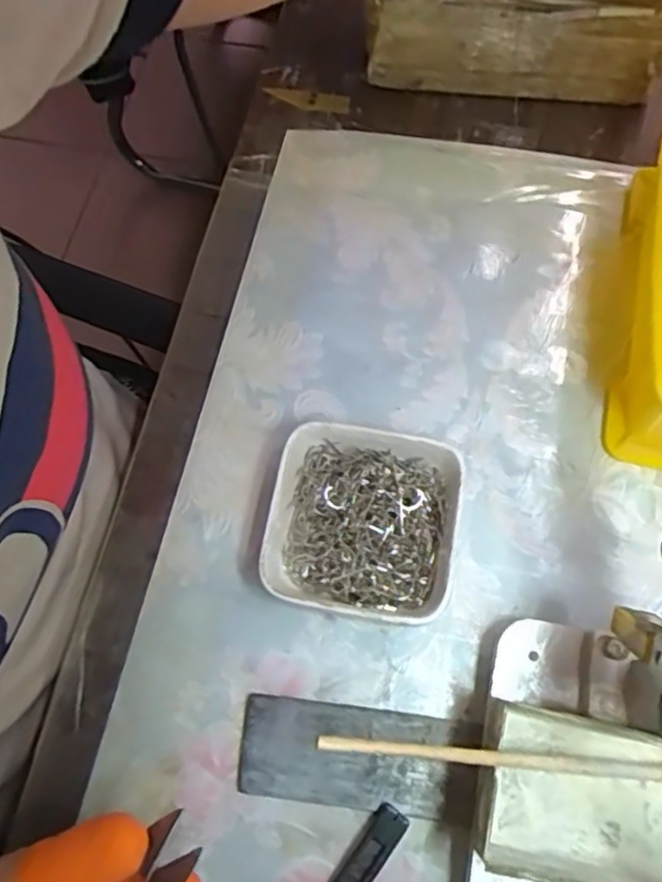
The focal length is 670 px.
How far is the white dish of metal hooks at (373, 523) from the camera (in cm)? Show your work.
Endpoints: (269, 505), (454, 540)
True span ≈ 8.3 cm
Span in pixels = √((454 − 269)² + (540 − 505)²) = 188 px
Distance = focal length × true span ÷ span in pixels = 670 × 8.3 ÷ 188 = 29.6 cm
